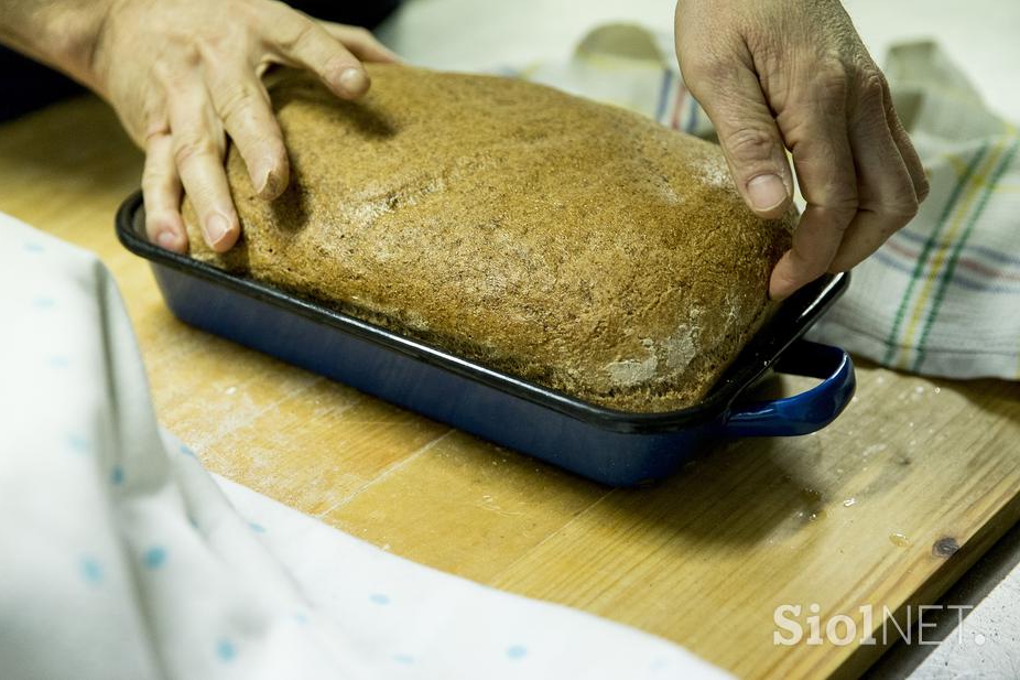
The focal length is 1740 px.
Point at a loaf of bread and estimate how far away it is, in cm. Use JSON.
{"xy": [512, 231], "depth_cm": 78.4}
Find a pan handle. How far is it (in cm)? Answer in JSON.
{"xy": [801, 403], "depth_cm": 74.7}
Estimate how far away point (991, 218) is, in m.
0.908
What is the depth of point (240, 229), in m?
0.845
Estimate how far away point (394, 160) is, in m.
0.831
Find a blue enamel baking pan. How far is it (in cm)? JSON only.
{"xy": [510, 396], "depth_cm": 75.7}
